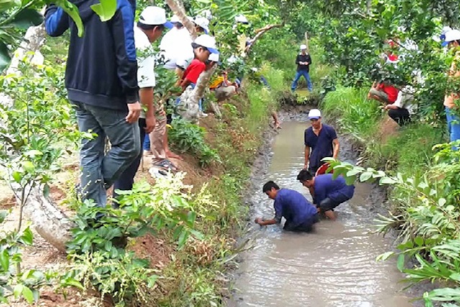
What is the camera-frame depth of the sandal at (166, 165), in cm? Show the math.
Edge pixels: (152, 160), (178, 169)
Actual size across the line of sight ~ 26.7 cm
Size in the image = sqrt((178 - 152)**2 + (169 - 160)**2) = 28 px
Focal length ~ 570 px
Distance from the camera = focal length * actual size / size in the image = 570 * 26.7 / 28 = 543.5 cm
